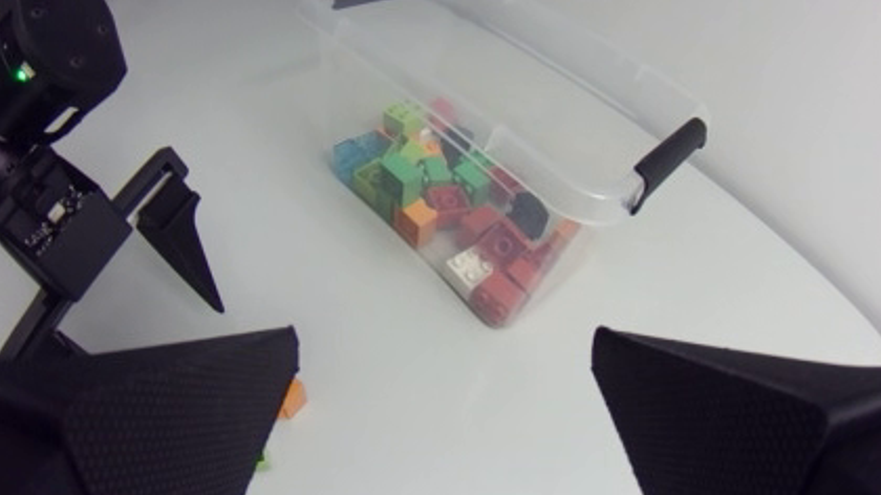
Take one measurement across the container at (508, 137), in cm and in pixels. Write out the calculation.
Actual span ≈ 23.5 cm
Opposite edges: (369, 206), (557, 15)
Span in the image = √((557 - 369)² + (206 - 15)²) = 268 px
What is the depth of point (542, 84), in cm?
41.0
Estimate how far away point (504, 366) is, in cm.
34.4
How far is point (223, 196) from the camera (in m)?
0.41
